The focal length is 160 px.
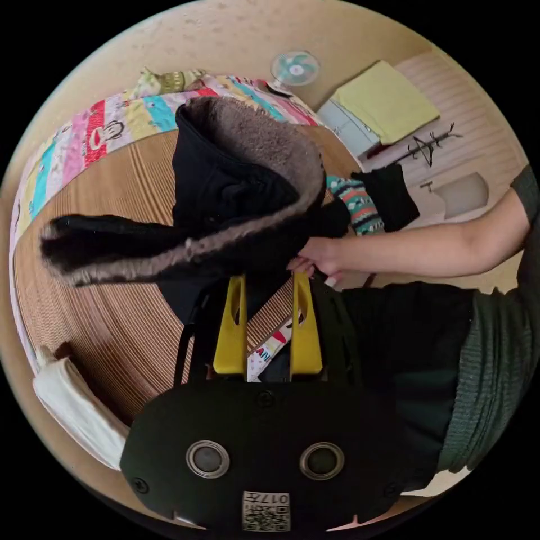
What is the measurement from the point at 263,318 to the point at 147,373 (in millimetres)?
306

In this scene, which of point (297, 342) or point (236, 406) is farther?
point (297, 342)

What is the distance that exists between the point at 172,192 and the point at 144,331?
0.34 m

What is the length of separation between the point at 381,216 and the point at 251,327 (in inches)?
32.15

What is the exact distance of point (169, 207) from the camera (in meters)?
0.33

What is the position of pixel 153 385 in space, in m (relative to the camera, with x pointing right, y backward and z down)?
(-0.262, -0.242, 0.244)

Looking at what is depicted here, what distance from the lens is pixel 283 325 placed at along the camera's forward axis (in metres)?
0.39

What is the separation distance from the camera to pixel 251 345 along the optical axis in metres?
0.35

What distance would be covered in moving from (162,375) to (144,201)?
16.29 inches

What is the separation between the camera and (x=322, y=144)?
0.71 meters

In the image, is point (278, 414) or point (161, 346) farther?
point (161, 346)

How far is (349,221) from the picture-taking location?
62.4 cm

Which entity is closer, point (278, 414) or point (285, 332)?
point (278, 414)

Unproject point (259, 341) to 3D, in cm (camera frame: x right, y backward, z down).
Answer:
(-3.0, -35.8, 15.6)

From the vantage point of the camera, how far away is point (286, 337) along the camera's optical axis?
1.223 ft

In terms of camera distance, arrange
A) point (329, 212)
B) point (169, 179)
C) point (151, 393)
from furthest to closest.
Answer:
point (329, 212) > point (169, 179) > point (151, 393)

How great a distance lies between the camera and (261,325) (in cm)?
36.6

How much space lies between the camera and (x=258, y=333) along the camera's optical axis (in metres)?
0.36

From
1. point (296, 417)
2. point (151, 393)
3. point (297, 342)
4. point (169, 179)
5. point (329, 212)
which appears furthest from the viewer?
point (329, 212)

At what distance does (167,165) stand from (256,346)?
554 mm

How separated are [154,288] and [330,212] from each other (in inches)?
24.71

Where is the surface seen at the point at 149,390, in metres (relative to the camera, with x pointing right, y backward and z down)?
(-0.274, -0.234, 0.256)

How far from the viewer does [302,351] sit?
6.9 centimetres
